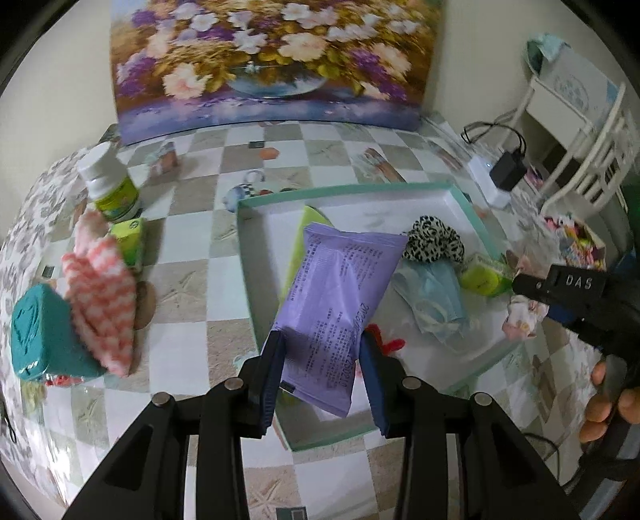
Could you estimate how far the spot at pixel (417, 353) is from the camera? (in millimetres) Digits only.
211
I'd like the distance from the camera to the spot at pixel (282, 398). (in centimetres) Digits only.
18.1
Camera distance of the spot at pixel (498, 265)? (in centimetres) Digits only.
21.6
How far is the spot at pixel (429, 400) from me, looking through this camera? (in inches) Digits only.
2.5
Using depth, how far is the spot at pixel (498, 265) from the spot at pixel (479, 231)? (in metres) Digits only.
0.079
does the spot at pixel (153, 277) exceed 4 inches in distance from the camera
yes
